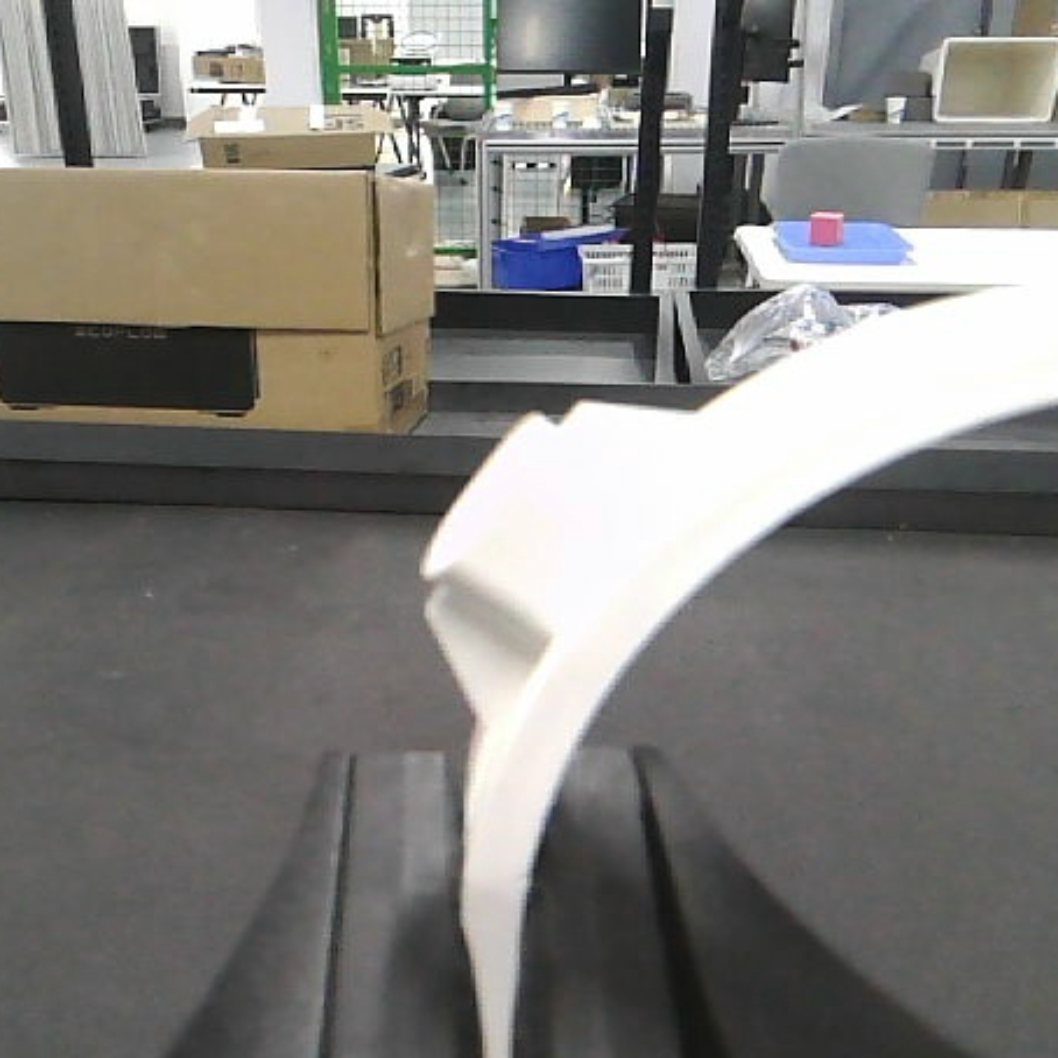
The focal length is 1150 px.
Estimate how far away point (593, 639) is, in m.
0.08
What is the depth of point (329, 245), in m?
0.95
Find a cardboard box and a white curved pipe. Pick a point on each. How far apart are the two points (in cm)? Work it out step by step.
Cardboard box: at (31, 292), depth: about 99.4 cm
White curved pipe: at (600, 513), depth: about 8.7 cm
Offset across the image: about 44.4 cm
Depth offset = 99.4 - 8.7 = 90.7 cm
Straight-line distance = sqrt(offset across the image^2 + depth offset^2) = sqrt(44.4^2 + 90.7^2) = 101.0 cm
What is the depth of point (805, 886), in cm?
59.2
